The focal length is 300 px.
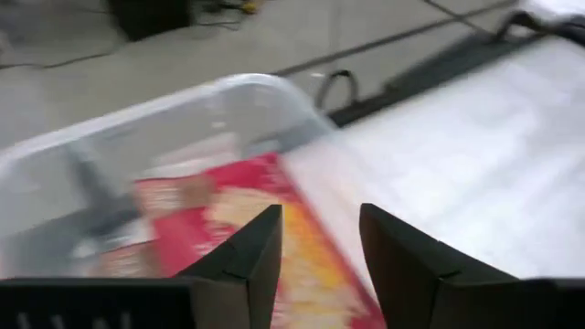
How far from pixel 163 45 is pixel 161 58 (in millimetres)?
185

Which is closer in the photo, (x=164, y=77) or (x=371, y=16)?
(x=164, y=77)

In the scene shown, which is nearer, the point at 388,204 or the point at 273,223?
the point at 273,223

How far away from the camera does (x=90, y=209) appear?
0.215 m

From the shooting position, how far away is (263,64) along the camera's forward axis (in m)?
2.177

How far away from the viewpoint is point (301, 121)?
0.214m

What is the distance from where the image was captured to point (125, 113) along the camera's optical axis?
0.617 ft

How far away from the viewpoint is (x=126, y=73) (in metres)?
2.068

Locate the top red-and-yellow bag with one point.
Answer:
[306,253]

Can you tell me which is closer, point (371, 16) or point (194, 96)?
point (194, 96)

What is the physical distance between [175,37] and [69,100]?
91.3cm

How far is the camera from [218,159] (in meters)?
0.247

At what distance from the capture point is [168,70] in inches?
82.80

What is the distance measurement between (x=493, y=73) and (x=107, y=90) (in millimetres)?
2179

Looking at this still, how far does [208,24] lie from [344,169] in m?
2.579

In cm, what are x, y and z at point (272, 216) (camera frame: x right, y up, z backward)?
(-0.7, -1.5, -9.2)

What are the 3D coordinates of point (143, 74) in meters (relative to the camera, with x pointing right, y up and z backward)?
(-1.069, 0.655, -2.069)

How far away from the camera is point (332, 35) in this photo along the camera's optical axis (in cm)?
242.8
